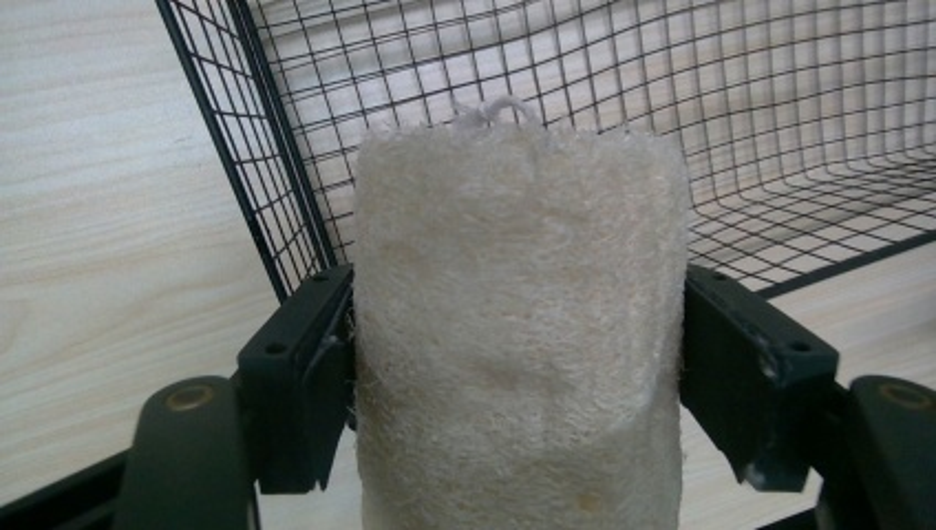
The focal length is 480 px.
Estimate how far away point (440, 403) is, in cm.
7.5
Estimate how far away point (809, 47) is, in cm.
23.5
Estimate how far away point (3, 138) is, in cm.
17.7
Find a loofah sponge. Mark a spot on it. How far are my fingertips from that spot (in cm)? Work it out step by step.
Where the fingertips would meet: at (509, 297), depth ≈ 11.4 cm
Loofah sponge: at (522, 261), depth ≈ 7.2 cm
Ahead = object depth - fingertip depth = 7.2 - 11.4 = -4.2 cm
Right of the fingertips ≈ -0.2 cm
Down from the fingertips ≈ -0.8 cm
Total distance = sqrt(ahead^2 + right^2 + down^2) = sqrt((-4.2)^2 + (-0.2)^2 + (-0.8)^2) = 4.3 cm
